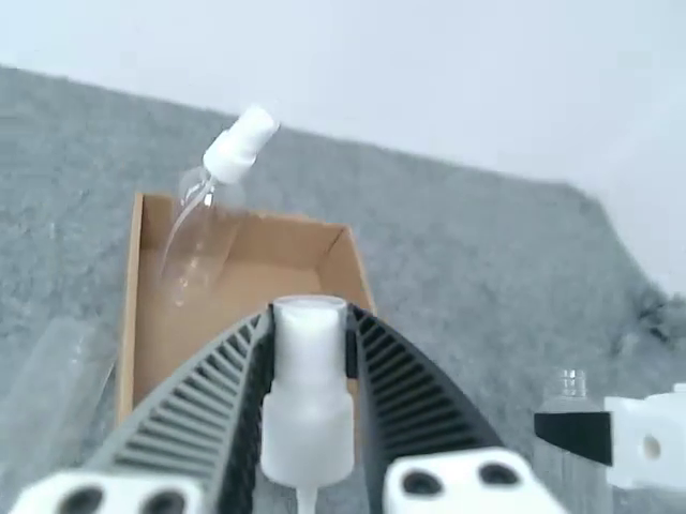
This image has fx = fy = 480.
As far as I can tell, pixel (x=137, y=389) is 27.7 centimetres from the camera.
As far as I can tell, pixel (x=222, y=144) is 25.3 centimetres from the camera.
The depth of pixel (x=587, y=390) is 45.2 centimetres.
Pixel (x=456, y=432) appears at a camera distance of 8.5 centimetres.
Measured from the camera, pixel (x=654, y=79) is 59.6 centimetres away.
The Euclidean distance from pixel (x=222, y=144) to pixel (x=415, y=209) measures 32.4 centimetres.
In the depth comparison of pixel (x=415, y=209) and pixel (x=174, y=171), the closer one is pixel (x=174, y=171).
